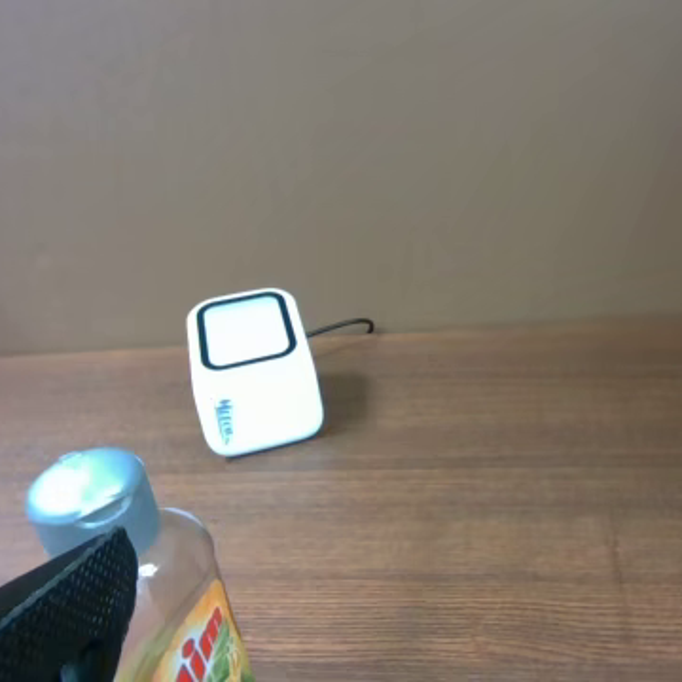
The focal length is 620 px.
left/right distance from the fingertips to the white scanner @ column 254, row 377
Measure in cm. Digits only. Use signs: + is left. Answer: 13.2
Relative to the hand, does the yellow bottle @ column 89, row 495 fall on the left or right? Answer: left
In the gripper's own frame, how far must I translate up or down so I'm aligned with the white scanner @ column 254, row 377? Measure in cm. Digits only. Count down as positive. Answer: 14.1
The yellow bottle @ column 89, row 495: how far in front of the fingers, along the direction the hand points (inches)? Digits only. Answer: 2.4
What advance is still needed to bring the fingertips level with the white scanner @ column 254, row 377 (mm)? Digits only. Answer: 325
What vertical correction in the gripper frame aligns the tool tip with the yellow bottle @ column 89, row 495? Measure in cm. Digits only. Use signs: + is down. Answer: 3.7
